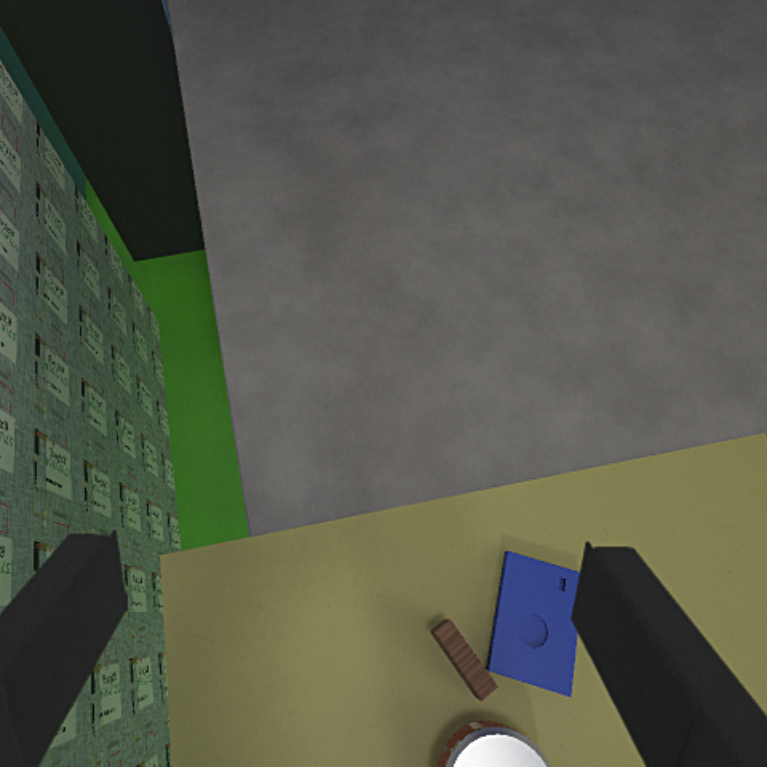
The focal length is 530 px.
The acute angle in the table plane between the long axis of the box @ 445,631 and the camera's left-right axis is 53°.
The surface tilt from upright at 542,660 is 90°.
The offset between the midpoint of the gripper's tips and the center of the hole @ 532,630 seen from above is 15.8 cm.
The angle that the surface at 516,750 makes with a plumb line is 89°.
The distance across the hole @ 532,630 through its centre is 2.6 cm.
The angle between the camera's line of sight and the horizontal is 65°.
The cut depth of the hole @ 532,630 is 0.3 cm.
